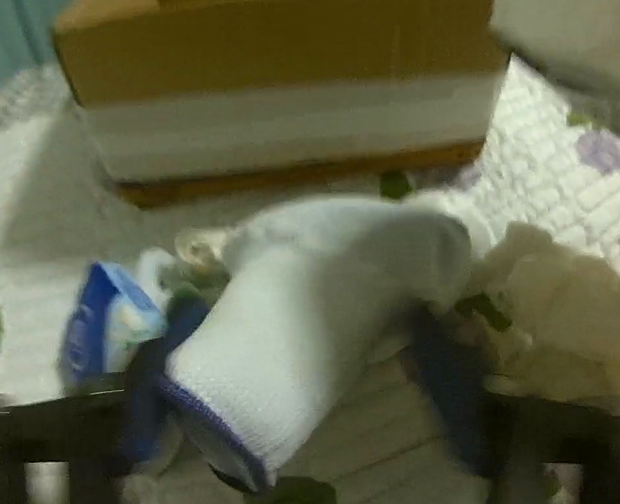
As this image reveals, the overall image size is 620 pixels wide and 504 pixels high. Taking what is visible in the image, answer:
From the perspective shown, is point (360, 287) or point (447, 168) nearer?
point (360, 287)

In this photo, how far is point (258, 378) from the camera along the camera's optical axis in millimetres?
88

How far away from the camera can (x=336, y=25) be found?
0.14 metres

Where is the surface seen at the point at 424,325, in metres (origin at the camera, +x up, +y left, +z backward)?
(-0.018, -0.027, -0.094)

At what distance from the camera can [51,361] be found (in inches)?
6.19

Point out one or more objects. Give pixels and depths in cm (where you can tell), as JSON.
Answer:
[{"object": "cream cloth", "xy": [594, 306]}, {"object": "small blue tissue pack", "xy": [104, 320], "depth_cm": 13.1}, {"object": "white sock", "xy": [306, 320], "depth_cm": 10.4}]

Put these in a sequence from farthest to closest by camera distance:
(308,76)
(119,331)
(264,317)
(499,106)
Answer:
(499,106), (308,76), (119,331), (264,317)

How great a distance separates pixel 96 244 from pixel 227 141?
98 mm

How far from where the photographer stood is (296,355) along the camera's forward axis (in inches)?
3.83

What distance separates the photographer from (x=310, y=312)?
106mm

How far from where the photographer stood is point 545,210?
7.85 inches

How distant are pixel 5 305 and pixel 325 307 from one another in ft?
0.59

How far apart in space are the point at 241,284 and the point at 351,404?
7.4 cm

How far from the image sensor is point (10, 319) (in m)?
0.17

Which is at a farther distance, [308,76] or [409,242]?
[308,76]

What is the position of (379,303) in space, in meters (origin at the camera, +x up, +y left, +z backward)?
(-0.015, -0.020, -0.116)

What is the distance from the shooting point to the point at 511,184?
0.698ft

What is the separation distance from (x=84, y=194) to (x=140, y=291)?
116mm
